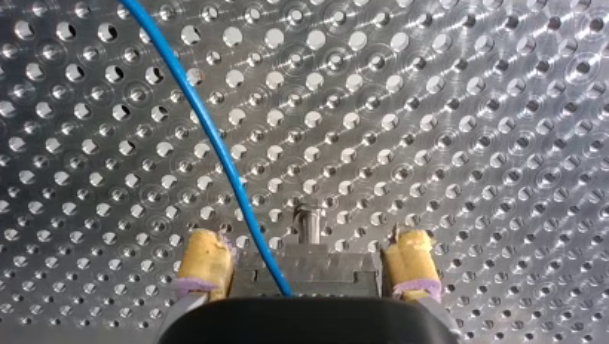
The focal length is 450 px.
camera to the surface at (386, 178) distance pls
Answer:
24.8 cm.
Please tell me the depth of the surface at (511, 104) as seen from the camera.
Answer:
22.8 cm.
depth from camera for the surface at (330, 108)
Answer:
23.1 cm.
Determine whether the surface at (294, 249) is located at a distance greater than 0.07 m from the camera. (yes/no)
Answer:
Yes.
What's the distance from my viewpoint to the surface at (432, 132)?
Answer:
23.6 cm.
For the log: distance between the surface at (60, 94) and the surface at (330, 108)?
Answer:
13.9 cm.
